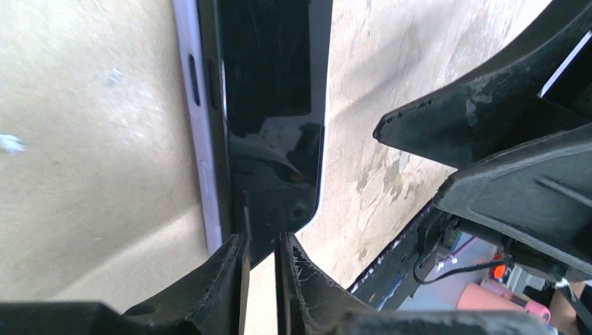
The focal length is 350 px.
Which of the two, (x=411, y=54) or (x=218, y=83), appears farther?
(x=411, y=54)

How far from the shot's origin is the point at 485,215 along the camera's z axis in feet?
0.440

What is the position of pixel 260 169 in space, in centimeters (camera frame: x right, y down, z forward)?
(-1.7, 0.1, 16.6)

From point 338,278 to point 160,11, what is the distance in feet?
0.798

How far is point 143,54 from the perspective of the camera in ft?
0.401

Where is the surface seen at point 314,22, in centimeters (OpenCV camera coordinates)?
(0.8, -6.6, 16.2)

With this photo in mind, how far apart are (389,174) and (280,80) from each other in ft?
0.565

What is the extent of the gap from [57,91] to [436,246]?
416mm

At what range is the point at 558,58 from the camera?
17.7cm

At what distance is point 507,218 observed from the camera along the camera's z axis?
138mm

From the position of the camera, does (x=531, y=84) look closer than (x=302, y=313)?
No

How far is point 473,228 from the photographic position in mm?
432

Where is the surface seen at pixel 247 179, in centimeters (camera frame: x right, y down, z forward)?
(-2.3, 0.6, 16.3)

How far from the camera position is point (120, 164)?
0.421ft

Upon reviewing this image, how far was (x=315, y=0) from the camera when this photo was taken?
6.25 inches

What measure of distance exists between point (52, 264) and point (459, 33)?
33.1 cm

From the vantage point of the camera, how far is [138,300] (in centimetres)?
15.3

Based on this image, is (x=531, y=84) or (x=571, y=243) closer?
(x=571, y=243)

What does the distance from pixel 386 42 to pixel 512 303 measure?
2.204 ft

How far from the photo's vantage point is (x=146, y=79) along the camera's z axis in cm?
12.6

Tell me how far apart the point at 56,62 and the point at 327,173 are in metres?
0.162

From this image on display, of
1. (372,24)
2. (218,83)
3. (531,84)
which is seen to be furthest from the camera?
(372,24)

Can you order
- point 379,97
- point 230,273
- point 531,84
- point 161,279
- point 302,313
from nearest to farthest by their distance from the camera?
point 302,313, point 230,273, point 161,279, point 531,84, point 379,97
